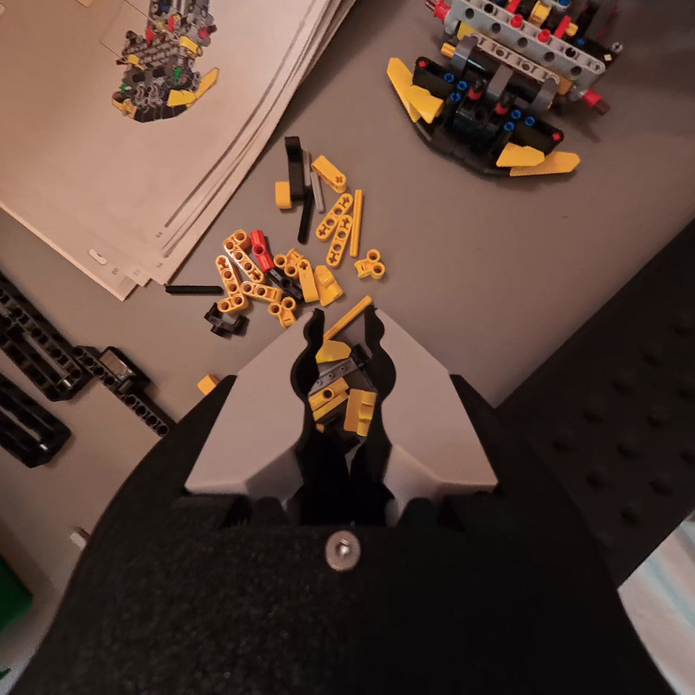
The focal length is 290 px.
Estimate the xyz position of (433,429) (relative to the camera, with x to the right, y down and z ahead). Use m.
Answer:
(0.023, 0.022, 0.077)

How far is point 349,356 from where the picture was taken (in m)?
0.166

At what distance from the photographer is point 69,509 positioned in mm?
164

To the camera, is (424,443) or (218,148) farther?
(218,148)

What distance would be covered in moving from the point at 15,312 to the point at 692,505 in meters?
0.369

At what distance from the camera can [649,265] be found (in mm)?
168

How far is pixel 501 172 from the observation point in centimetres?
17.2

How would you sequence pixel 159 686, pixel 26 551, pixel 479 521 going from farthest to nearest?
pixel 26 551
pixel 479 521
pixel 159 686

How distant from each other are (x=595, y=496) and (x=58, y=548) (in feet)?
0.940

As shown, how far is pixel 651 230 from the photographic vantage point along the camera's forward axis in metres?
0.173

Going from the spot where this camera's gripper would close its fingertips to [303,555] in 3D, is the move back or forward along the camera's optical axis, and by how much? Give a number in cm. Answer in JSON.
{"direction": "back", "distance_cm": 10.4}

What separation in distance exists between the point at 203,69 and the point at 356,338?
0.183 metres

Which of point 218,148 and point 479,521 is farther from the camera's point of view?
point 218,148

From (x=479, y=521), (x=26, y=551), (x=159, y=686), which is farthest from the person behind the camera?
(x=26, y=551)

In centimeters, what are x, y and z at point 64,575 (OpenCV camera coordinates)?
(-15.7, 12.7, 16.2)

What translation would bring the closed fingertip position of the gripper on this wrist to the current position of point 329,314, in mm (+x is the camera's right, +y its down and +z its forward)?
(-11, -5, 19)

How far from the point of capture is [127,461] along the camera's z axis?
16.6 centimetres

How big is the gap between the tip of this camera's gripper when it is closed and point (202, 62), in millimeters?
177

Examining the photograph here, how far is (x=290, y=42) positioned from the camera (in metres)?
0.163

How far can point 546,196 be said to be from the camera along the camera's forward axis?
174mm

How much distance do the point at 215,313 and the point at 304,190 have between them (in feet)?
0.289

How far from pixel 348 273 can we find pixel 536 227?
11.5cm

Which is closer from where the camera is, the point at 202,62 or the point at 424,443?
the point at 424,443

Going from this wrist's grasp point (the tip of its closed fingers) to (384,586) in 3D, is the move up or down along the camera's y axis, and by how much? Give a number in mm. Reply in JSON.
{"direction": "down", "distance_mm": 52}

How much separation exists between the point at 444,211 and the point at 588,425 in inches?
5.45

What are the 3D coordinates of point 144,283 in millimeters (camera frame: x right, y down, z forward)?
(-119, -38, 170)

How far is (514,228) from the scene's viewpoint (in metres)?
0.173
